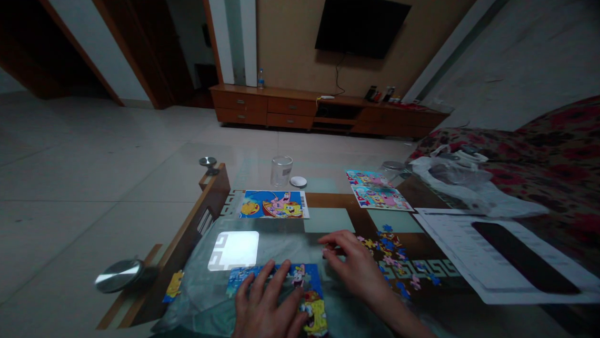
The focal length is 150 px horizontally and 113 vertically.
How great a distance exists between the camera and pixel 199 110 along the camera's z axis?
181.7cm

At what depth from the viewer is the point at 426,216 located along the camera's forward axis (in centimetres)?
43.1

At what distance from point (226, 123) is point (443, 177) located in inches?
69.08

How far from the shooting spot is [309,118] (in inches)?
60.14

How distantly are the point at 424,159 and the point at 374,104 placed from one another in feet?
4.688

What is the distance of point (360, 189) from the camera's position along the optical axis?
0.482m

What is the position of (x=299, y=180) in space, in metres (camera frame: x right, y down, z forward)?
(-0.003, 0.045, 0.456)

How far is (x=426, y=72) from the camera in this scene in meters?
1.567

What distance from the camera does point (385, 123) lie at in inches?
65.53

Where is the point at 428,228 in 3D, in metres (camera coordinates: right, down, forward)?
(0.322, 0.198, 0.396)

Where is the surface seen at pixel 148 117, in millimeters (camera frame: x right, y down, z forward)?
(-1619, -723, 1479)

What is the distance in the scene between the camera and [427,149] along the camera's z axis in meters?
1.025

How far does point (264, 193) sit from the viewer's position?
0.405 m

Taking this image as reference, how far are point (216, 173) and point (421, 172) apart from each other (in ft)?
2.510

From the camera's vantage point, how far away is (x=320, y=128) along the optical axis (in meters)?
1.643

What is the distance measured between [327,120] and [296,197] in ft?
4.721

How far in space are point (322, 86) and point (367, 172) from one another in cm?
150.2
